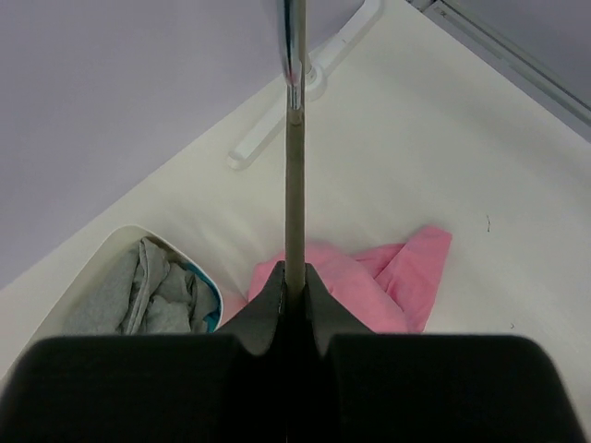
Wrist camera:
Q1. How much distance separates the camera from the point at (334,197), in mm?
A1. 531

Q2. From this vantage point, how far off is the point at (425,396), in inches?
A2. 1.2

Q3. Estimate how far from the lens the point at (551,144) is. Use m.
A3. 0.482

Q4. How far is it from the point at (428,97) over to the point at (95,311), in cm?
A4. 54.3

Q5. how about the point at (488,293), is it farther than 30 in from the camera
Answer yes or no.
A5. No

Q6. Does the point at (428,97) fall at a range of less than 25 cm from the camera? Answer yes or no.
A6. No

